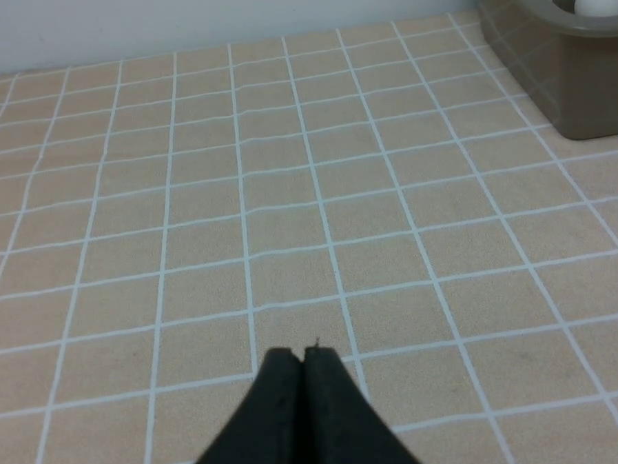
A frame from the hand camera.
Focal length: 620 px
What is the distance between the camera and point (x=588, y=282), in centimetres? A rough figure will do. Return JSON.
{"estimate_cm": 31}
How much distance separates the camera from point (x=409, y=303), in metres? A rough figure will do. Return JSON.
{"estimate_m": 0.31}
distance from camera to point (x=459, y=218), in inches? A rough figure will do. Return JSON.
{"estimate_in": 14}
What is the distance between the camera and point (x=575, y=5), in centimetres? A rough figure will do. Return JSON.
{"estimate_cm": 49}
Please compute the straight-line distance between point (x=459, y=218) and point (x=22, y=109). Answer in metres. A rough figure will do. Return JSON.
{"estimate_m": 0.36}
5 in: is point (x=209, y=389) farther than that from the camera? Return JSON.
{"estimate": true}
